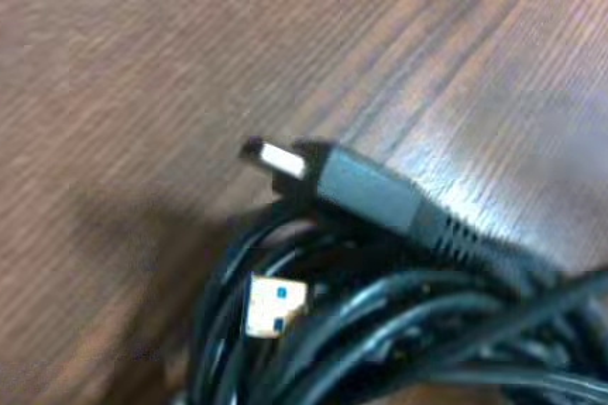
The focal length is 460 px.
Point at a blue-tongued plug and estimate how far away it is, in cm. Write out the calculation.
Position in the image: (274, 306)
Edge pixels: (271, 337), (280, 278)
Span in pixels = √((280 − 271)² + (337 − 278)²) = 60 px
Real span ≈ 1.2 cm
Depth = focal length × real span ÷ span in pixels = 460 × 1.2 ÷ 60 = 9.2 cm
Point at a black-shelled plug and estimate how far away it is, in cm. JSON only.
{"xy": [363, 186], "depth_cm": 8.5}
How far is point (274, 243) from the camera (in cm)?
11.3
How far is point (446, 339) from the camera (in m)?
0.091
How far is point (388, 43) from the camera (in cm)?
14.1
